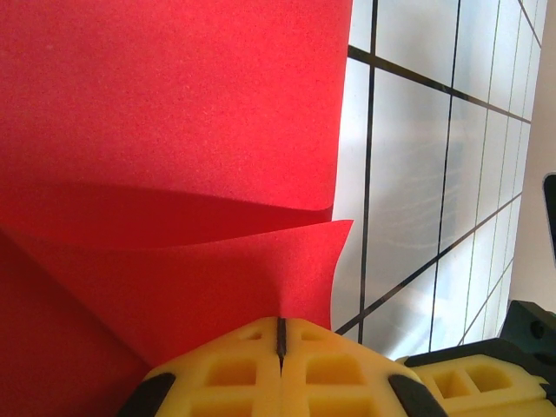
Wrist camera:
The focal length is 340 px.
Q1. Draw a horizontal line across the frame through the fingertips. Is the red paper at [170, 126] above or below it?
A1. Above

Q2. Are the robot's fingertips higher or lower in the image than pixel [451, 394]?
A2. Higher

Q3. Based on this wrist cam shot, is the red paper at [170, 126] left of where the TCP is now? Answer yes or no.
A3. Yes

